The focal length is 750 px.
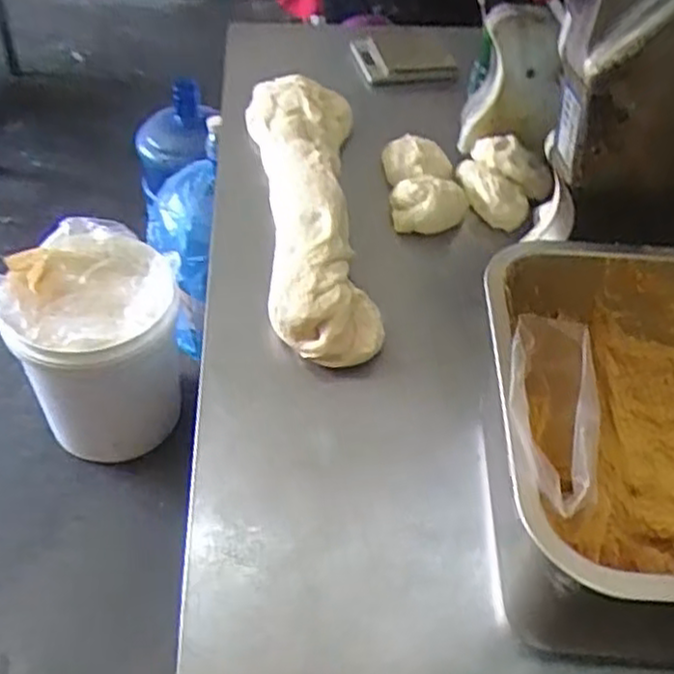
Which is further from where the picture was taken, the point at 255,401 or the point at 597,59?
the point at 255,401

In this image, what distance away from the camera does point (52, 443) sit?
1.485 m

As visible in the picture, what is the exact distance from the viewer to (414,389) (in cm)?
62.4

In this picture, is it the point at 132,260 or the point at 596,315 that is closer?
the point at 596,315

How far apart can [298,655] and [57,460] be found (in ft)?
3.679

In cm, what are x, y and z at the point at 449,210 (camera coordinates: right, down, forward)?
(11.6, -13.1, 77.1)

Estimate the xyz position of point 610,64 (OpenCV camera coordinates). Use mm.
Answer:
(182, -181, 496)

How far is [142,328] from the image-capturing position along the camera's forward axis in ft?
4.094

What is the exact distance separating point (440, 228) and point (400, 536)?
1.198ft

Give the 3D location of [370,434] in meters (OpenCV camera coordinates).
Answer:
(0.027, 0.079, 0.611)

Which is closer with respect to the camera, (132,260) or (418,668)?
(418,668)

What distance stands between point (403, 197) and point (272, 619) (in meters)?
0.439

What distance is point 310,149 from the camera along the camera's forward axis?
771 millimetres

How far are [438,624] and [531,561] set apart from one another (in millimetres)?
84

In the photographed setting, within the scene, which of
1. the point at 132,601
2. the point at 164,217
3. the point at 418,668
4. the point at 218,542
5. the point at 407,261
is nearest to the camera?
the point at 418,668

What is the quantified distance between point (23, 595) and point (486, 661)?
106.0 centimetres

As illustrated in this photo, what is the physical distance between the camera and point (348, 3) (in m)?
1.180

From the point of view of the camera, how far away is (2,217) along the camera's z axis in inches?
73.09

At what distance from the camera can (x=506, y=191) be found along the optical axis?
0.781 meters

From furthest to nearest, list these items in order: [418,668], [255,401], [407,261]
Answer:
[407,261], [255,401], [418,668]

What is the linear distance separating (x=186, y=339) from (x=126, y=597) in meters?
0.560

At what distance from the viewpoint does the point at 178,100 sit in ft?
4.982

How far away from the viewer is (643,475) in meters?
0.523
